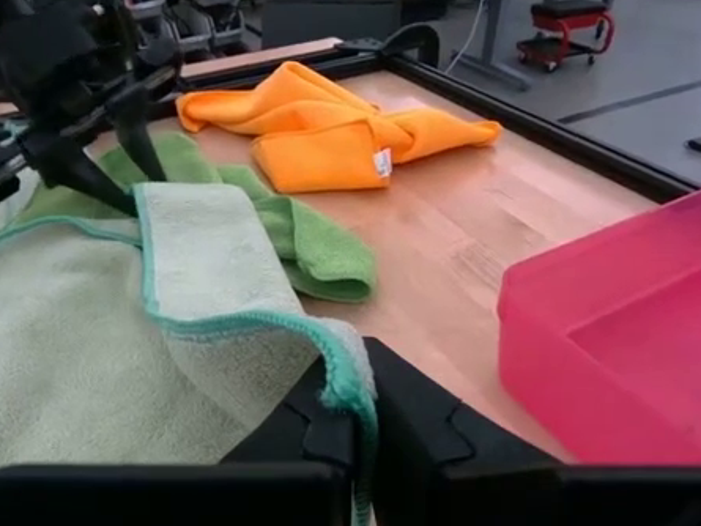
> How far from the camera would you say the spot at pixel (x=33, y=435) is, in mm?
245 millimeters.
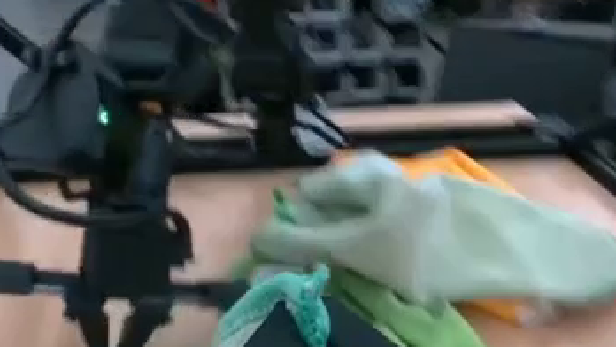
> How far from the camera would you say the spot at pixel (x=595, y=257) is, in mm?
487 millimeters.
